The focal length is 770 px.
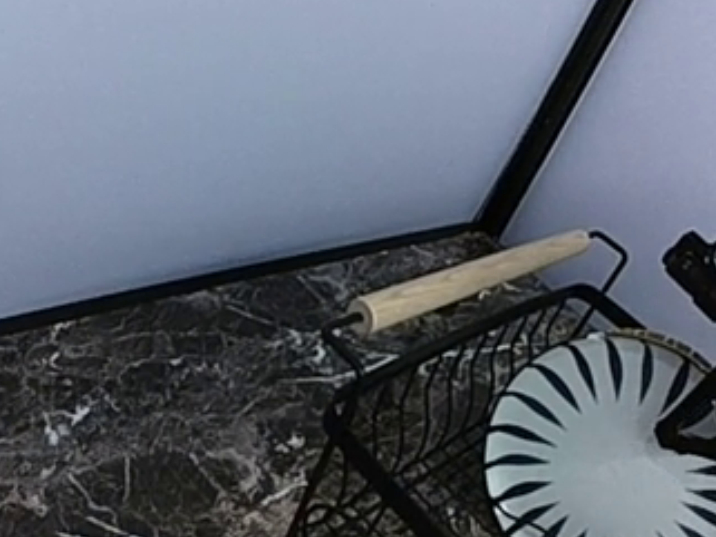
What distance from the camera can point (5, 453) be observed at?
1.450 ft

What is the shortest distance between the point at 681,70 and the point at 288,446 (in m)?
0.618

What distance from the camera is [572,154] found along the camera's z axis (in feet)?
3.064

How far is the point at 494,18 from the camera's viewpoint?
2.417 ft

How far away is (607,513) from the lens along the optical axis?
0.504 meters

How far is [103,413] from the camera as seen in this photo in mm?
503

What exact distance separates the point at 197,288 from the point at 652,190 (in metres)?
0.543

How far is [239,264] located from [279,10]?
260 mm

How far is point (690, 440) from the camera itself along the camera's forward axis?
1.437 ft

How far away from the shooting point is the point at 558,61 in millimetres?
878

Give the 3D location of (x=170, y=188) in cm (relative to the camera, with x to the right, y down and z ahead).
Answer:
(-14.9, -6.4, 59.6)

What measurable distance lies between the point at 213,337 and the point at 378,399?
0.143m

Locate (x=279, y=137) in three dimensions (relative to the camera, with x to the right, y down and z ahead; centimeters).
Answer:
(-6.7, -11.2, 64.7)

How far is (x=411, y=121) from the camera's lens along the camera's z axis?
2.499 ft

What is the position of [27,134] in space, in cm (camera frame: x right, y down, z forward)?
(-21.9, -9.0, 47.2)

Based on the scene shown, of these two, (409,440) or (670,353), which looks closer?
(670,353)

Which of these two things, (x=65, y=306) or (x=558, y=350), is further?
(x=65, y=306)

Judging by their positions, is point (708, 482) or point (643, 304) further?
point (643, 304)

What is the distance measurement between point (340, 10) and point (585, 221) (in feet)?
1.561

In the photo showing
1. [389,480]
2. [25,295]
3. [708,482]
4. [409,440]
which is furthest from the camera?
[409,440]

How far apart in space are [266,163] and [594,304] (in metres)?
0.299

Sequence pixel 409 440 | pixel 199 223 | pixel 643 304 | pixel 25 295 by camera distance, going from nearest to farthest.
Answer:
pixel 25 295, pixel 409 440, pixel 199 223, pixel 643 304

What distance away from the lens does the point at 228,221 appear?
2.200 ft
